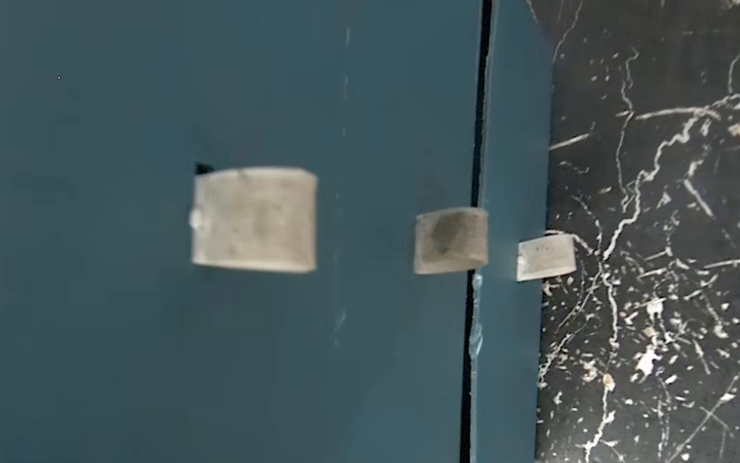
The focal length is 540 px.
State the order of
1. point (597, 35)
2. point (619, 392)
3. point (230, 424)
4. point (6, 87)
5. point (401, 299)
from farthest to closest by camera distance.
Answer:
point (597, 35), point (619, 392), point (401, 299), point (230, 424), point (6, 87)

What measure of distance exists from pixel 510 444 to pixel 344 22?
0.510 feet

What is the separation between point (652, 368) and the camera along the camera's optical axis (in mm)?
213

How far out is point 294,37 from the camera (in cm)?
10.5

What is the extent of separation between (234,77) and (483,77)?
103 millimetres

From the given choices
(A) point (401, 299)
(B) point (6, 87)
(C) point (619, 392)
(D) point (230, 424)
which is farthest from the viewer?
(C) point (619, 392)

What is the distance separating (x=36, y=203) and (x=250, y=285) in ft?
0.113

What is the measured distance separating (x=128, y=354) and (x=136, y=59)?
0.038 m

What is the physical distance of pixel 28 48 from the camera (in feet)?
0.229

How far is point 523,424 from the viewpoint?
21.4 centimetres

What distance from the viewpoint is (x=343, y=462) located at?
4.57 inches

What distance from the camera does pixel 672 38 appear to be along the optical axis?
0.224 metres

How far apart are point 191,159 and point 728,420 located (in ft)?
0.711

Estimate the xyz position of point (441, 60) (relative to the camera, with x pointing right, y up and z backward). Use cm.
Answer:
(2.0, 4.2, -15.2)

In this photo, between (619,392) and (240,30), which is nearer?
(240,30)

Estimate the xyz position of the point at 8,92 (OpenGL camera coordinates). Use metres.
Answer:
(-0.041, 0.014, -0.068)

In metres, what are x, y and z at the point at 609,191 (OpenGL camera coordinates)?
(0.105, 0.016, -0.231)

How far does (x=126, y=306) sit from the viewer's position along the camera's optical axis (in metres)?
0.077

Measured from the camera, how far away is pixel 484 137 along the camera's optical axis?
0.172 metres

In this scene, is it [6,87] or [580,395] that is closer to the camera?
[6,87]

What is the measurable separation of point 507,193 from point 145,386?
14.2 cm

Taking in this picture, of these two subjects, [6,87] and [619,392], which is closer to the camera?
[6,87]

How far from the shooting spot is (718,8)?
21.6 cm
